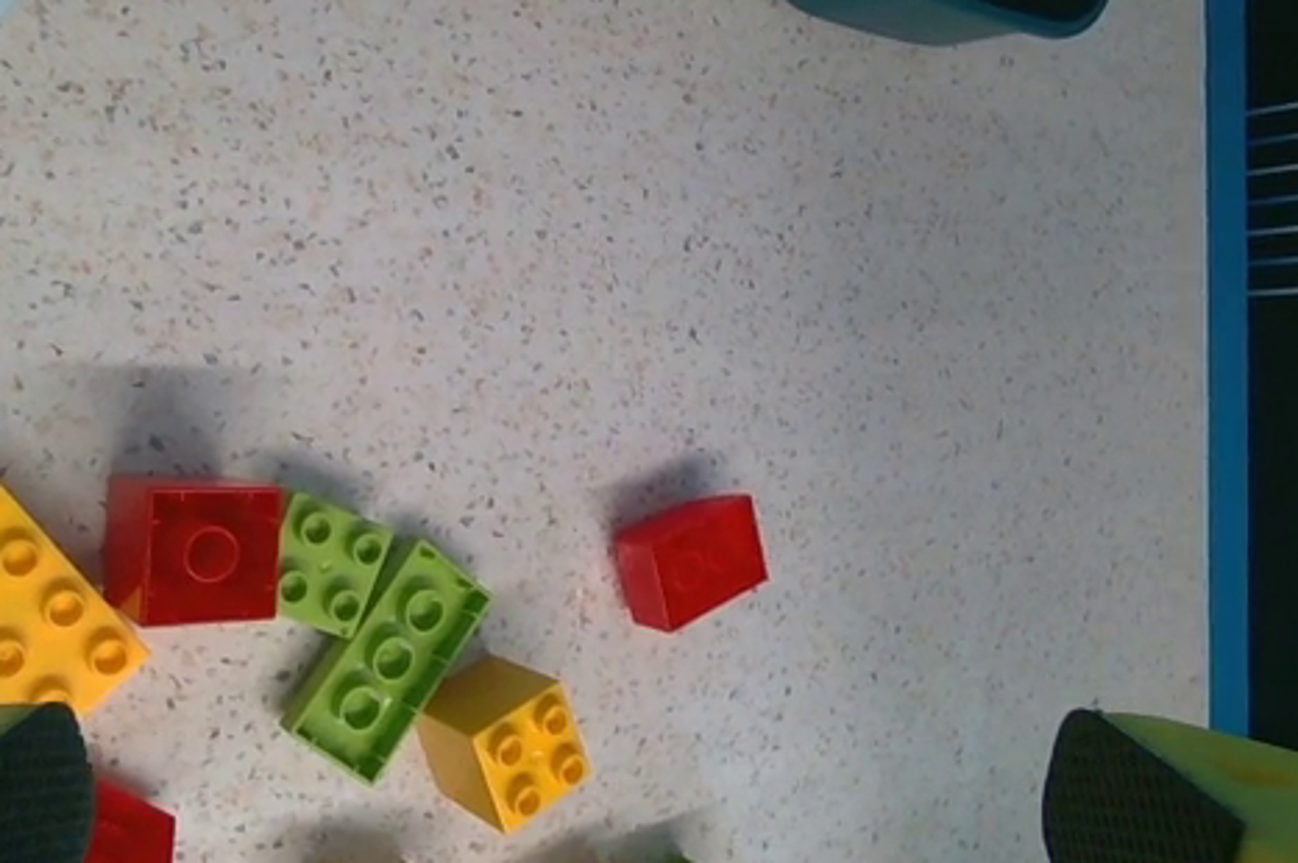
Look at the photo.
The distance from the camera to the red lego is 35.8 cm.
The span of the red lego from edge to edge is 3.7 cm.
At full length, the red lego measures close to 5.1 cm.
